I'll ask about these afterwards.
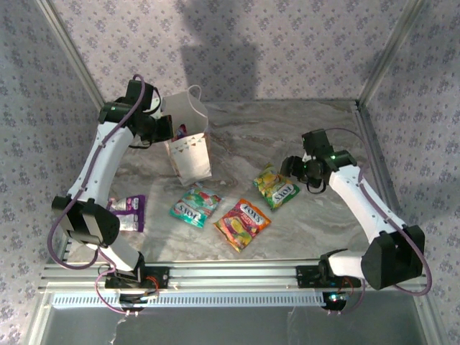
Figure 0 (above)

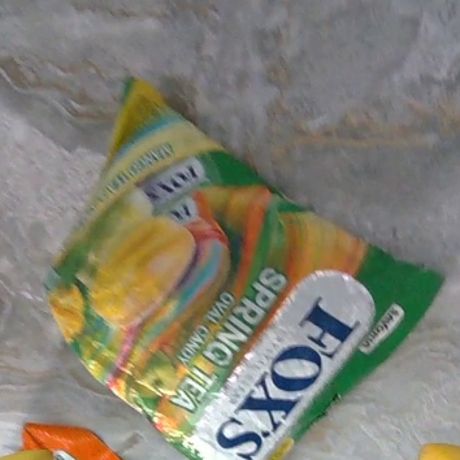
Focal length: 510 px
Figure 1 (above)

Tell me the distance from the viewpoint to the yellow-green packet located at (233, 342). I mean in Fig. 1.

19.9 cm

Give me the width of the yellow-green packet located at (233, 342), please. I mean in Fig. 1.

13.5 cm

